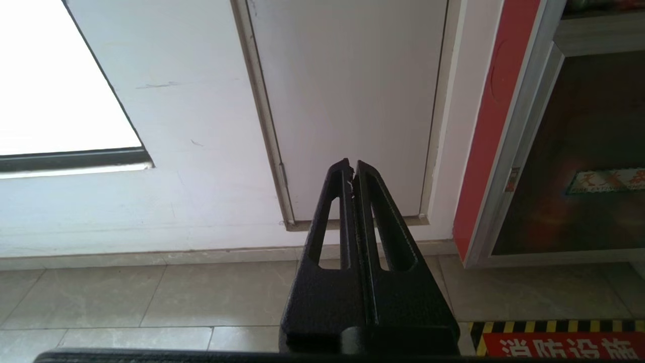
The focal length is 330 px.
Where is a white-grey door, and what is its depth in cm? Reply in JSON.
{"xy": [353, 101], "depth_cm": 95.7}
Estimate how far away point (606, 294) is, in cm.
112.7
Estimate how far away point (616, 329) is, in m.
1.052
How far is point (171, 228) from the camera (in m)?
1.292
